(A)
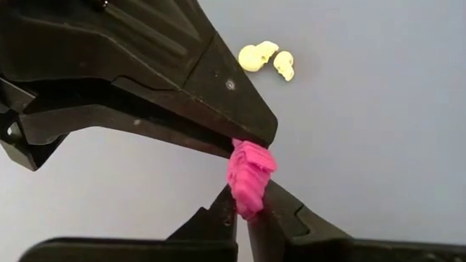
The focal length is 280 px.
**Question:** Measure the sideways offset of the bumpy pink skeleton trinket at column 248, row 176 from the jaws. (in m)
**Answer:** Right: 0.004 meters

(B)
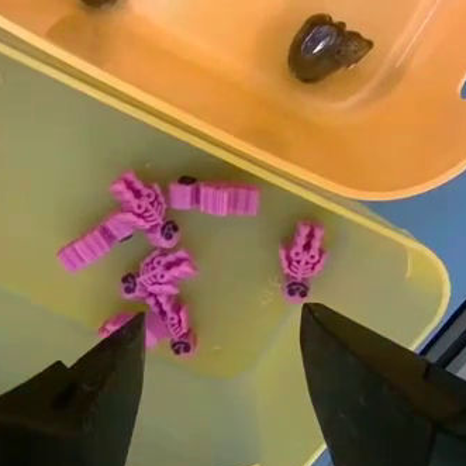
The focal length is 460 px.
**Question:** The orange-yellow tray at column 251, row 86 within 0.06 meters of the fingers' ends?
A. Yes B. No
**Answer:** B.

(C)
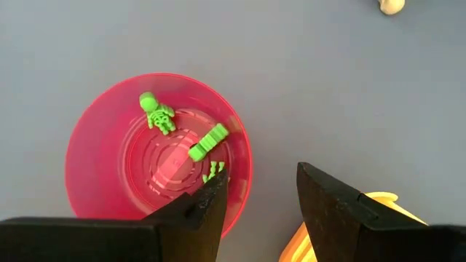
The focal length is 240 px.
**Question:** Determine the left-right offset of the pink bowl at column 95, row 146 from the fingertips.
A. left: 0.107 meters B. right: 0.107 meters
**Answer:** A.

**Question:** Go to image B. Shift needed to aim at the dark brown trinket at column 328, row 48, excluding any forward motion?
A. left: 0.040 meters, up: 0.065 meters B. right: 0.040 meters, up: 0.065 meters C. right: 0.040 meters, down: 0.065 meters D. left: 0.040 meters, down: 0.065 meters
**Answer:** B.

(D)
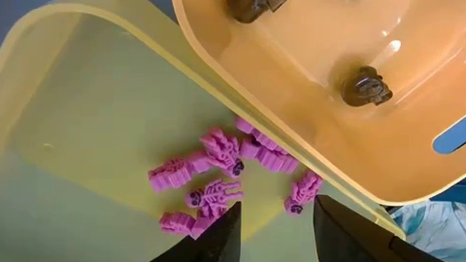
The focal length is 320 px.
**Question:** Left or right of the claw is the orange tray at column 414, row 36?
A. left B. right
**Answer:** B.

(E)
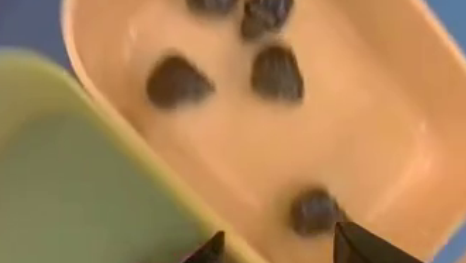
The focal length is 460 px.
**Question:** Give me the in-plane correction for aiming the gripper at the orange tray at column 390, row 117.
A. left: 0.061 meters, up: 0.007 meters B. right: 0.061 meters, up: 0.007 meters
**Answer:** B.

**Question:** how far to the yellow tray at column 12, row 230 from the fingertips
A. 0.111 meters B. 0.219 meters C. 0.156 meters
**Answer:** A.

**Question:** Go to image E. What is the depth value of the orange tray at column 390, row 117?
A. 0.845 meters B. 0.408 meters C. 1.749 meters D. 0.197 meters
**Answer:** D.

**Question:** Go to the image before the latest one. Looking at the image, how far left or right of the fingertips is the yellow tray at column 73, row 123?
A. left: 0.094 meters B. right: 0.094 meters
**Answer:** A.

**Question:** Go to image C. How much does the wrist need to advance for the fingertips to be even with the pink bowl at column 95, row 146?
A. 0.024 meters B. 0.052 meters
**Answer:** B.

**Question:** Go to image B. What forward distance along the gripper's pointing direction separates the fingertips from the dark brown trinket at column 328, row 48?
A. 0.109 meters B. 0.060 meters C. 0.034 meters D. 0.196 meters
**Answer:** B.

